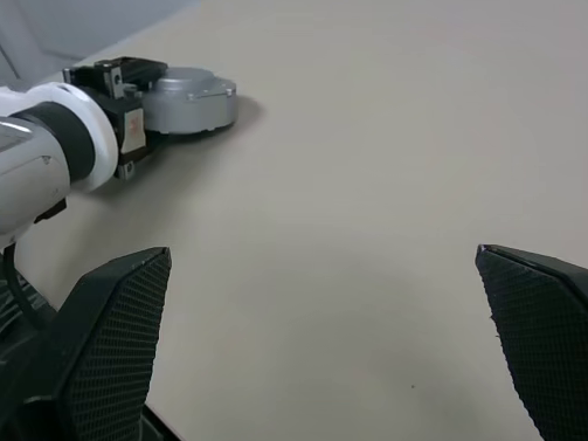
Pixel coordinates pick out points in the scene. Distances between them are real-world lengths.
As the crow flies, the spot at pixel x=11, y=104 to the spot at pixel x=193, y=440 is 9.1 inches.
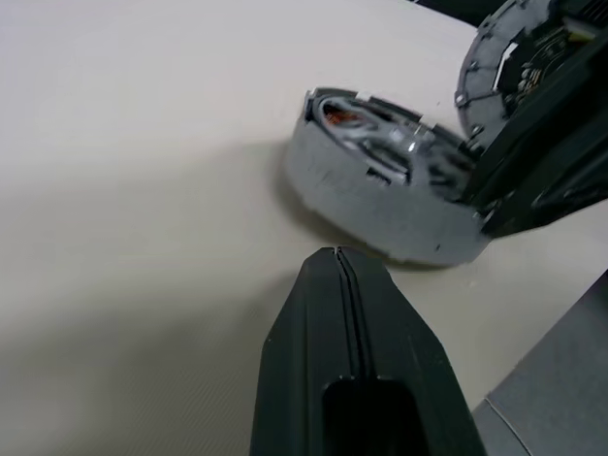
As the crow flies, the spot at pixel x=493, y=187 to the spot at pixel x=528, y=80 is 2.2 inches.
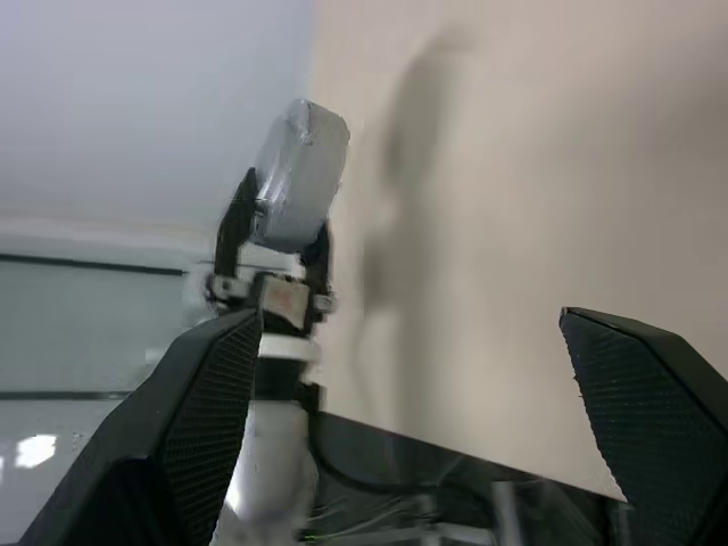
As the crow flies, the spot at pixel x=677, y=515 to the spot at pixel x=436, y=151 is 9.8 inches.
